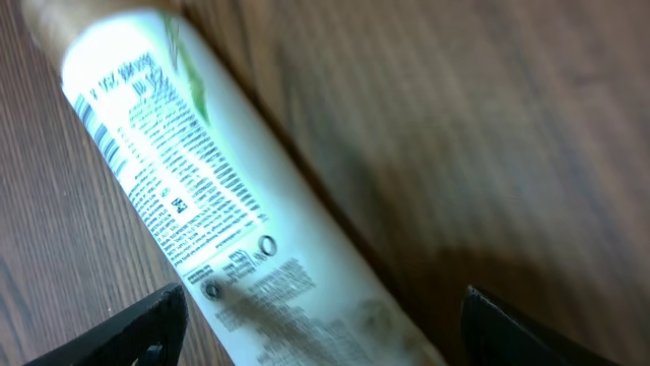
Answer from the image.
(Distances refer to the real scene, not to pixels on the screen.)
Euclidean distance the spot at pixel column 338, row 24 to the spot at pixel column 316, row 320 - 0.110 metres
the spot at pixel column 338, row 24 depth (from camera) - 0.132 metres
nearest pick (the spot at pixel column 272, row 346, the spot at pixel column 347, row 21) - the spot at pixel column 272, row 346
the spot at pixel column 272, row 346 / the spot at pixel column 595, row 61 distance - 0.143 metres
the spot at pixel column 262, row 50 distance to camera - 0.139 metres
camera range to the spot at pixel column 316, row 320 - 0.097 metres
